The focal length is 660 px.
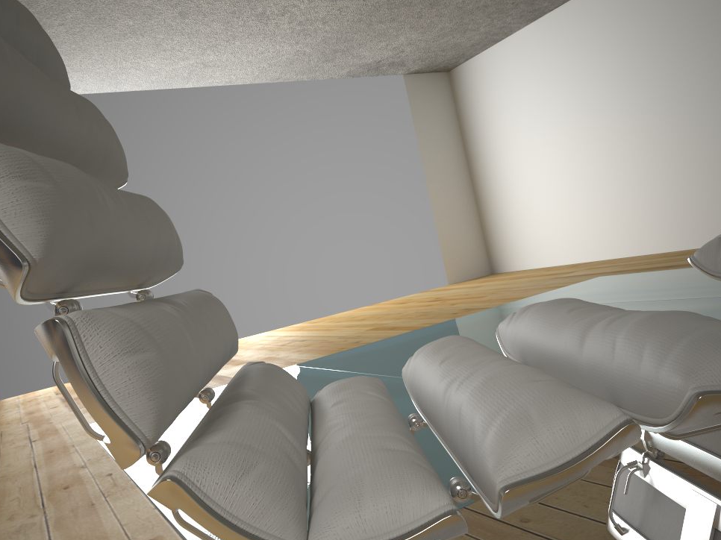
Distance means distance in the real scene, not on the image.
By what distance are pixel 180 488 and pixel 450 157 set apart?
24.4 ft

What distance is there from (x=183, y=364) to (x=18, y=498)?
6.12 feet

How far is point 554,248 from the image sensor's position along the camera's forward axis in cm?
689

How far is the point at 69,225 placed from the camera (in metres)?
0.53

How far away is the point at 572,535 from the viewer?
109 centimetres

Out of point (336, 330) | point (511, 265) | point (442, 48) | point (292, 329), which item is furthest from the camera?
point (511, 265)

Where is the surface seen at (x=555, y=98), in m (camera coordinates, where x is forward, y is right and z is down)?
(6.49, 1.92, -1.69)

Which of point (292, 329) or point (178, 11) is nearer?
point (178, 11)

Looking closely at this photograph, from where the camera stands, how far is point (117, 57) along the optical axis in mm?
5128

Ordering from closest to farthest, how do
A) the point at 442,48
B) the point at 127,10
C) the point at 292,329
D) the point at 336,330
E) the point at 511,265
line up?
the point at 127,10
the point at 336,330
the point at 292,329
the point at 442,48
the point at 511,265

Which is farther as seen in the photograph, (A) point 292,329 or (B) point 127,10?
(A) point 292,329

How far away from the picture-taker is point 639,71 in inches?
222

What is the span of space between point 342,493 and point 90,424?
3018 mm

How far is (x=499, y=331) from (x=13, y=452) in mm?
2623

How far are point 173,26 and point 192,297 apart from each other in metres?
4.47

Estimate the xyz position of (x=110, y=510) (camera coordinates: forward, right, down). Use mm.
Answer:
(1756, -657, 633)

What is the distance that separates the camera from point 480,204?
7766mm

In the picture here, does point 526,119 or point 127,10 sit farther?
point 526,119

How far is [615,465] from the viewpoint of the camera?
1342 millimetres

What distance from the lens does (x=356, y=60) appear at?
656 cm

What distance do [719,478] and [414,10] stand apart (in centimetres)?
529

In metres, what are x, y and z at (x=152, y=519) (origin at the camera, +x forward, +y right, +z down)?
(1.61, -0.50, 0.60)

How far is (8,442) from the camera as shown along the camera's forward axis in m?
3.18
